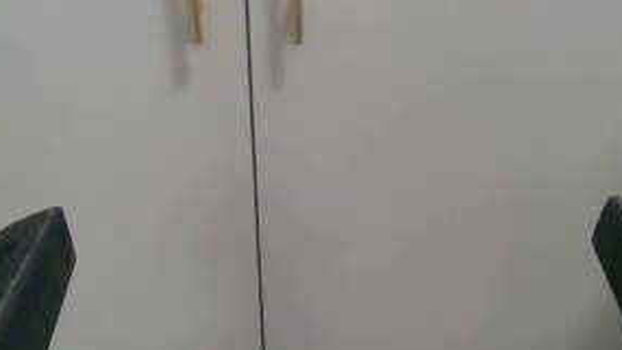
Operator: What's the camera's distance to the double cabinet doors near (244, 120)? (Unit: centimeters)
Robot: The camera is 65.1 centimeters from the double cabinet doors near (244, 120).
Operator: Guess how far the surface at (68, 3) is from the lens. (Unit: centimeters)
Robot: It's roughly 59.5 centimeters from the lens.
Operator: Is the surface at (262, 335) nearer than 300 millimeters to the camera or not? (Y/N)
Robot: N.
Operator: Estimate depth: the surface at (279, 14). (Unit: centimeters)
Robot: 60.6 centimeters.
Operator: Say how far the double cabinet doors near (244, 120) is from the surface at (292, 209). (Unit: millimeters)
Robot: That's roughly 105 millimeters.
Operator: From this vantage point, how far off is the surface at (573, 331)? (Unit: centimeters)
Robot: Somewhere near 78.8 centimeters.
